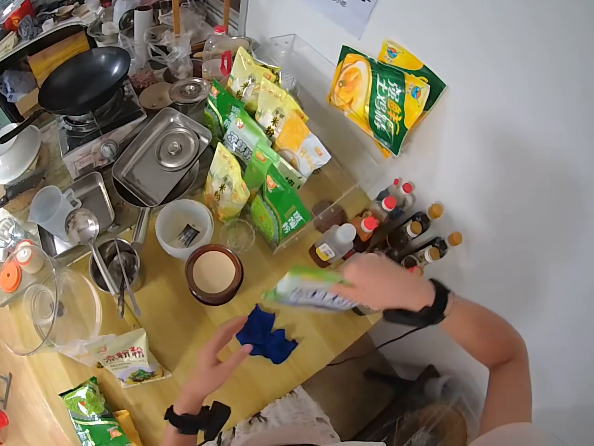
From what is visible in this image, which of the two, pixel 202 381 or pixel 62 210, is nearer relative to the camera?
pixel 202 381

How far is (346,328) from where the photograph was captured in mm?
755

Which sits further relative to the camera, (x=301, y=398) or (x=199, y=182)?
(x=199, y=182)

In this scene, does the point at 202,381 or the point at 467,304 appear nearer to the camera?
the point at 467,304

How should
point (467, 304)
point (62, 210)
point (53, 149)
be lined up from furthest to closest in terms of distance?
point (53, 149) > point (62, 210) > point (467, 304)

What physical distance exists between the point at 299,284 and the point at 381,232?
46.0 centimetres

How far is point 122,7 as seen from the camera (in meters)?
0.91

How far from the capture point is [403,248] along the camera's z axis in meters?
0.79

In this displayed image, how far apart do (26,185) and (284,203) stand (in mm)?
799

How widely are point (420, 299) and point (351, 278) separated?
0.310 feet

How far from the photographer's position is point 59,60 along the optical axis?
1321 millimetres

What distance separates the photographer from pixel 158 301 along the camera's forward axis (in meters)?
0.66

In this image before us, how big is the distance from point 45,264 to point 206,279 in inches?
19.50

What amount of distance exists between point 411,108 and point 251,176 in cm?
42.5

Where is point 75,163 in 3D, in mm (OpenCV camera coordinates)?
(-655, -172, 640)

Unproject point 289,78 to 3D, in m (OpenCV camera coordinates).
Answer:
(-0.012, -0.369, 0.660)

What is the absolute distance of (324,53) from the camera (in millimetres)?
723

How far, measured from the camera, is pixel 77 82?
0.61 metres

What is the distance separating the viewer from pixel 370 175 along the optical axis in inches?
34.56

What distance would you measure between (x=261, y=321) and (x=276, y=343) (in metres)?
0.07

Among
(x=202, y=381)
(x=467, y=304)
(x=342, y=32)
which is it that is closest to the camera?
(x=467, y=304)

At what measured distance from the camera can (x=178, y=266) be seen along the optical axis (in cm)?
70.8

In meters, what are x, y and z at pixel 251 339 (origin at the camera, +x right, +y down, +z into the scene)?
(-0.107, 0.291, 0.661)
